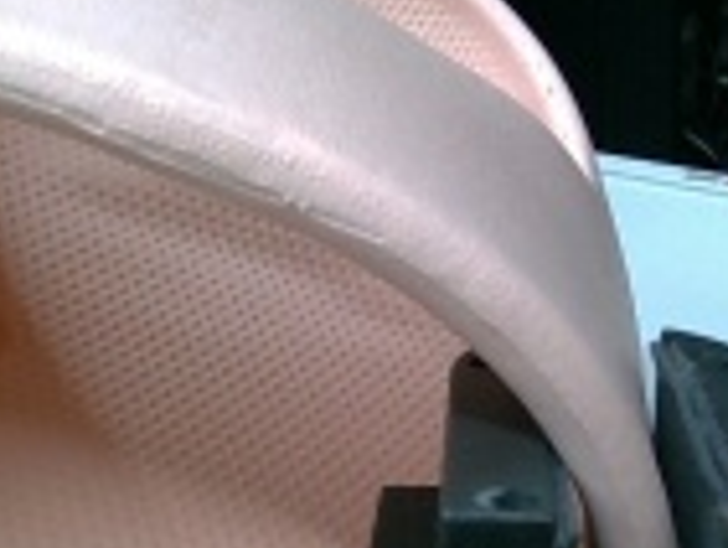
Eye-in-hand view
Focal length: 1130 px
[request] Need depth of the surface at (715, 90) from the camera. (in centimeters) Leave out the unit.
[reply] 188.6
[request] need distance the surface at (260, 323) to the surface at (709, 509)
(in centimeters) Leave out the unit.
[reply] 11.0
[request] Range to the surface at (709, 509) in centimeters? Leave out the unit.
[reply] 7.9
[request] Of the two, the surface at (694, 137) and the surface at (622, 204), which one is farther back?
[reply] surface at (694, 137)
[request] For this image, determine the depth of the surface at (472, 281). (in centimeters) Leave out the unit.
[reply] 8.3
